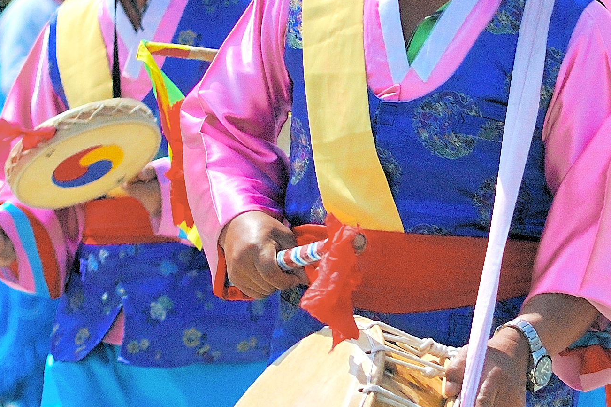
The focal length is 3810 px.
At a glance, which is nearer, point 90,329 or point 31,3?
point 90,329

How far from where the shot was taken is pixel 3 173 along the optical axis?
823cm

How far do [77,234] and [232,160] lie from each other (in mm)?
2155

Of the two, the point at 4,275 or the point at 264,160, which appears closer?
the point at 264,160

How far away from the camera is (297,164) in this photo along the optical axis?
610 centimetres

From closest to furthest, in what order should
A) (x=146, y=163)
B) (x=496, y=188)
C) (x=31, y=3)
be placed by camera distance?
(x=496, y=188) → (x=146, y=163) → (x=31, y=3)

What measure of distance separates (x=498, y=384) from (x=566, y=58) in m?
0.72

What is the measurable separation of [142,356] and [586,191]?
258cm

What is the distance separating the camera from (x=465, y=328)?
18.9 feet

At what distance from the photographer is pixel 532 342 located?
5400 mm

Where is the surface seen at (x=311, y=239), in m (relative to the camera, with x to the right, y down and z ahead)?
(0.01, 0.06, 5.90)

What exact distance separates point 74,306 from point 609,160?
2.84 meters

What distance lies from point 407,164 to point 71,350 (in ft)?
8.25

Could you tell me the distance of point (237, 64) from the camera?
6370 millimetres

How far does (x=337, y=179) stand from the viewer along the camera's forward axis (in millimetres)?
5876

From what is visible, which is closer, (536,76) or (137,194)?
(536,76)

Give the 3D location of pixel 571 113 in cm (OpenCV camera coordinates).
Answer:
(40, -13, 570)

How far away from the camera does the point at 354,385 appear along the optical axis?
5.12 m

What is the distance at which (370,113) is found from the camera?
5838mm

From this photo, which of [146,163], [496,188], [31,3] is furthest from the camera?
[31,3]

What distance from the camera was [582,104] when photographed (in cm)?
570

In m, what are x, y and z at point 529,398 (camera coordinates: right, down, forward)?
(0.34, 0.30, 5.85)

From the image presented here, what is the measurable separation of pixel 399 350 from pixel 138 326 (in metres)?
2.83
